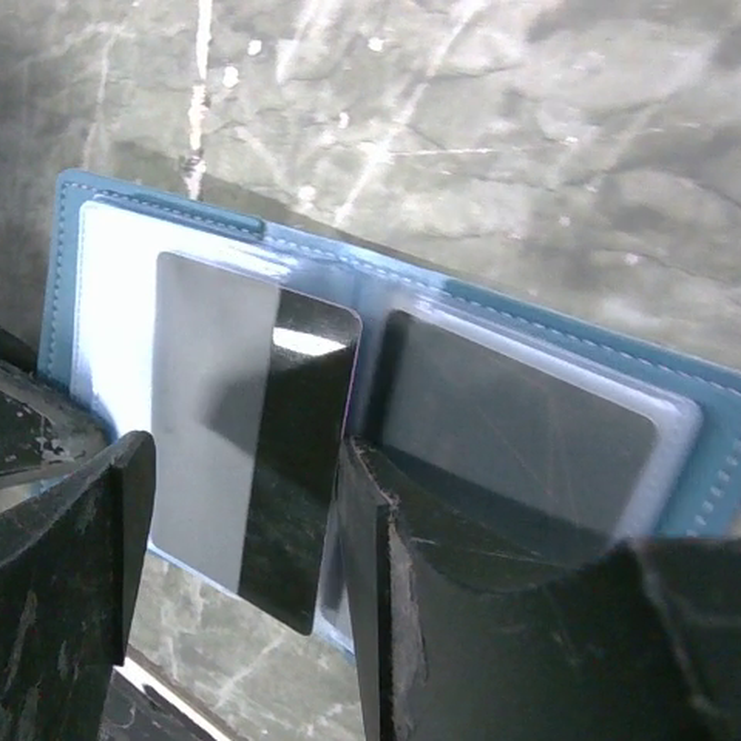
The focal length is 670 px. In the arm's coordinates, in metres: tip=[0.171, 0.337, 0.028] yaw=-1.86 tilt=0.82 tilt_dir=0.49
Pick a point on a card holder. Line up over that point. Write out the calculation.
Card holder: at (125, 224)
Going straight down, the gripper lands at: (261, 442)
Error right in the image: about -0.040 m
Error up in the image: about 0.047 m
Image right, in the arm's axes = (cos(yaw), sin(yaw)) = (cos(-1.86), sin(-1.86)) = (-0.285, -0.958)
Image up, in the arm's axes = (-sin(yaw), cos(yaw)) = (0.958, -0.285)
Move = error right * image right + error up * image up = -0.040 * (-0.285, -0.958) + 0.047 * (0.958, -0.285) = (0.056, 0.025) m
New position = tip + move = (0.171, 0.337) + (0.056, 0.025) = (0.227, 0.362) m
Distance to move = sqrt(0.056^2 + 0.025^2) = 0.061 m
Lined up before moving (within 0.02 m)? 0.061 >= 0.02, so no
